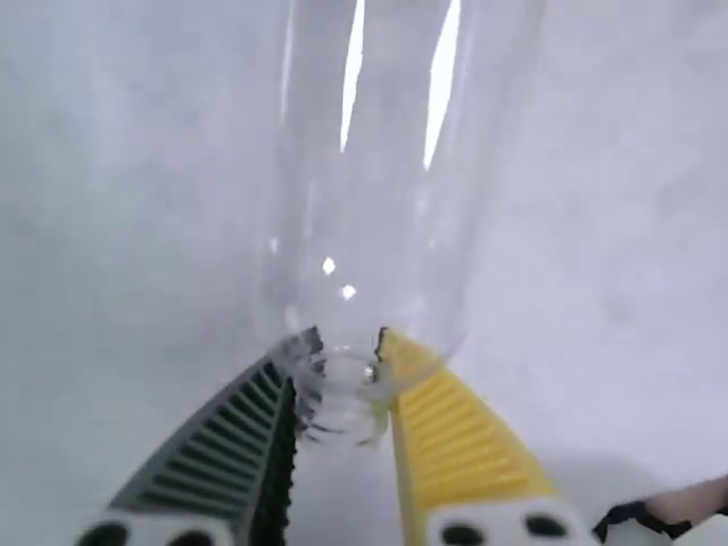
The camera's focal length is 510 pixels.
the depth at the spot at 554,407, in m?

0.167 metres

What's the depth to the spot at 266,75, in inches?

5.4 inches

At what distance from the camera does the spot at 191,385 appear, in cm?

17.0 centimetres

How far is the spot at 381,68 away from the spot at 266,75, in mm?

30 millimetres

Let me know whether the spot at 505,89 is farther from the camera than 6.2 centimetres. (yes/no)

yes

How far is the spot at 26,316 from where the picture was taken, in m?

0.164 metres

